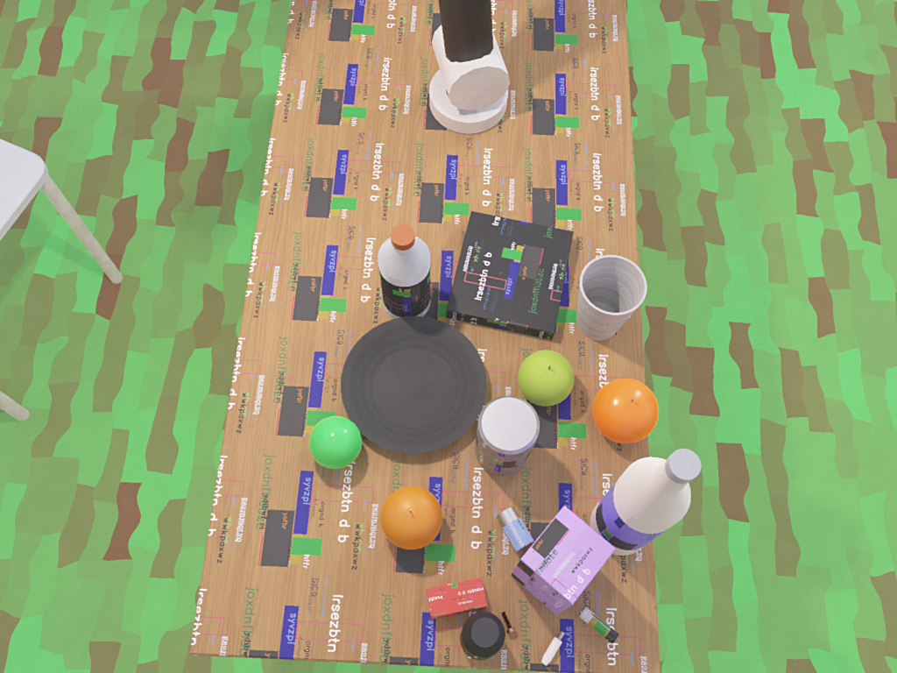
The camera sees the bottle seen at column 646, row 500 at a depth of 86.2 centimeters.
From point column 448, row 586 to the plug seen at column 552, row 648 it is 14.2 centimeters.
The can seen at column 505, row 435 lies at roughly 99.8 centimeters from the camera.
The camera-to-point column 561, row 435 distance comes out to 111.3 centimeters.
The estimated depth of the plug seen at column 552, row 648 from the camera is 99.7 centimeters.
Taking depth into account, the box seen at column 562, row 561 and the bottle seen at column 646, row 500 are 12.5 centimeters apart.
